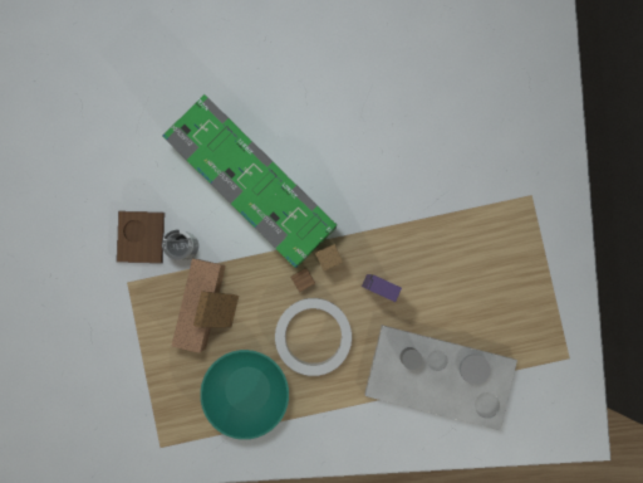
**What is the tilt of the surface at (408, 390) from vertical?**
90°.

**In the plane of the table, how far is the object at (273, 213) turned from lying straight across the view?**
45°.

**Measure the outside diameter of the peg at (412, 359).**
2.6 centimetres.

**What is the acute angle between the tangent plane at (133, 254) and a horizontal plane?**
0°.

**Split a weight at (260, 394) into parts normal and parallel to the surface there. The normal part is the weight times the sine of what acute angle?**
90°.

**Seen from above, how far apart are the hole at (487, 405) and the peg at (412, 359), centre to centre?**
12.1 centimetres.

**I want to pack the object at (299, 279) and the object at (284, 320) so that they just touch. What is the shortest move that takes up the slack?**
1.1 centimetres.

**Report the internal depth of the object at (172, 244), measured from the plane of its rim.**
4.1 centimetres.

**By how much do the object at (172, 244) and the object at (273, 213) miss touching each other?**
6.7 centimetres.

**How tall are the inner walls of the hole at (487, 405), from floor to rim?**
0.6 centimetres.

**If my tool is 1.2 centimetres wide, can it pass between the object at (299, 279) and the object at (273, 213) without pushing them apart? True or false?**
False.

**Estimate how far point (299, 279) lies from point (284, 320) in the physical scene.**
5.7 centimetres.

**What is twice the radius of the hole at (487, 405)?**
3.4 centimetres.

